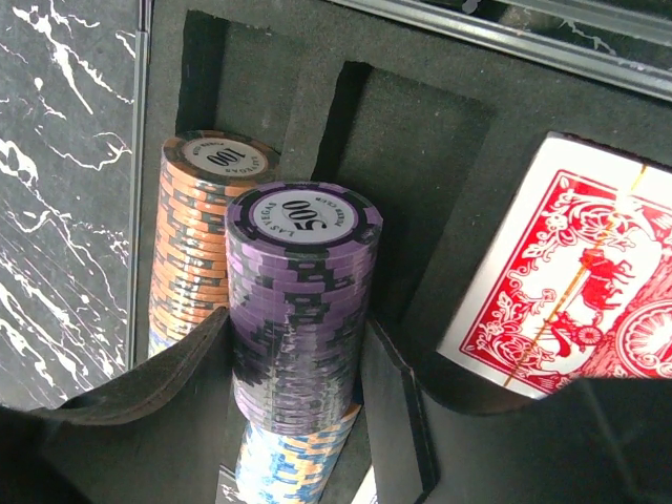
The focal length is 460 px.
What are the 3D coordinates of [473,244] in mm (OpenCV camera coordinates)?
(34, -2, 118)

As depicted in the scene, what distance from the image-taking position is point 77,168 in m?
0.25

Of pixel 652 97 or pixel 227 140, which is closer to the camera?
pixel 652 97

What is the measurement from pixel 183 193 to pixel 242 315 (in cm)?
4.1

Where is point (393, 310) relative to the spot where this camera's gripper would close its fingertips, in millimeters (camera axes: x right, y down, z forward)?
(31, -1, 4)

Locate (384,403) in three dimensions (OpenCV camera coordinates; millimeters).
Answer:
(11, 34, 103)

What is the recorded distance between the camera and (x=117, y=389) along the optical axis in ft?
0.26

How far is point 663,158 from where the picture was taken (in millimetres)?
99

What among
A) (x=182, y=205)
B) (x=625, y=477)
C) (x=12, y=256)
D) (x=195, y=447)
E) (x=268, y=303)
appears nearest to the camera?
(x=625, y=477)

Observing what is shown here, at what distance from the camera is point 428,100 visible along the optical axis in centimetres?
12.8

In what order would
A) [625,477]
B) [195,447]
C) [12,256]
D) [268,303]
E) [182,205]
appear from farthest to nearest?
[12,256] > [182,205] > [268,303] > [195,447] > [625,477]

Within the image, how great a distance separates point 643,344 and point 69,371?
0.37 metres

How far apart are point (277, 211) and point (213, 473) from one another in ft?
0.22

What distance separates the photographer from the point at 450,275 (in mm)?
124

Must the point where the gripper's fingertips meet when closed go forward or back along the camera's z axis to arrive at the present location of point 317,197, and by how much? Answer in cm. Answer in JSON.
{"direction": "back", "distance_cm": 2.3}

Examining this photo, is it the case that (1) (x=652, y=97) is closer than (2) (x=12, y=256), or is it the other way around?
(1) (x=652, y=97)

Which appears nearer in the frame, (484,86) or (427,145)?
(484,86)

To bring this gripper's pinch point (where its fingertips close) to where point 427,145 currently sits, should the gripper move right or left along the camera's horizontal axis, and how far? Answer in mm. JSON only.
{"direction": "right", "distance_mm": 38}

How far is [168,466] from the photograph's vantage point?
0.07 meters

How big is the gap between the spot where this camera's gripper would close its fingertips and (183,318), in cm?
4.1

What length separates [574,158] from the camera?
0.330 ft

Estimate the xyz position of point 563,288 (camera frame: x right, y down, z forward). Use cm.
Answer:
(5.4, 0.9, 11.1)

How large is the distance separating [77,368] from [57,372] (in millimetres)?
31

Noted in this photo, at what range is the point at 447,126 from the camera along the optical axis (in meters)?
0.13

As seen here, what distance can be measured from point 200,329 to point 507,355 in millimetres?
81

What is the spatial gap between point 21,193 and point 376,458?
0.918ft

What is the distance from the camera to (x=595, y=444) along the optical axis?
36mm
